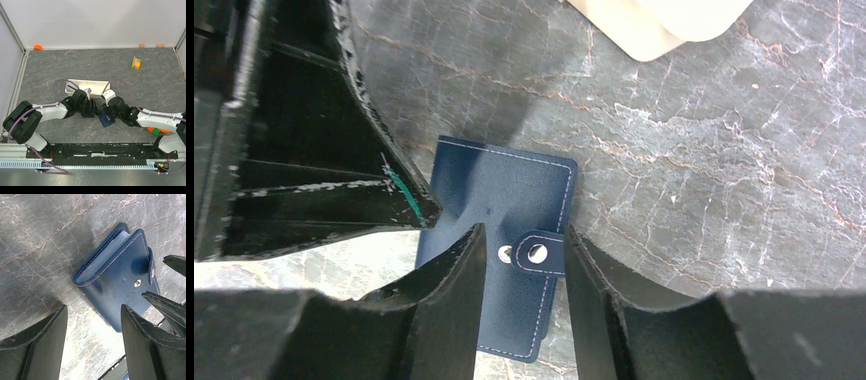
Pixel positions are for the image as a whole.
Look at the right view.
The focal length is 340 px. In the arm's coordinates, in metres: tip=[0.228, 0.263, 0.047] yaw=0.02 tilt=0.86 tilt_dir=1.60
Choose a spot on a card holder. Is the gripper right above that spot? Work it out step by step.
Card holder: pixel (500, 193)
Spot straight below the gripper: (526, 222)
Gap right in the image ≈ -0.014 m
Gap up in the image ≈ 0.014 m
Image right, in the arm's axes = (cos(yaw), sin(yaw)) = (cos(0.02), sin(0.02)) = (1.000, 0.020)
Image up, in the arm's axes = (-sin(yaw), cos(yaw)) = (-0.020, 1.000)
Move = gap right * image right + gap up * image up = -0.014 * (1.000, 0.020) + 0.014 * (-0.020, 1.000) = (-0.014, 0.014) m
Target = tip + move = (0.228, 0.263) + (-0.014, 0.014) = (0.214, 0.277) m
Length of the move = sqrt((-0.014)^2 + 0.014^2) = 0.01980 m
Lined up (within 0.02 m)? 0.01980 < 0.02, so yes
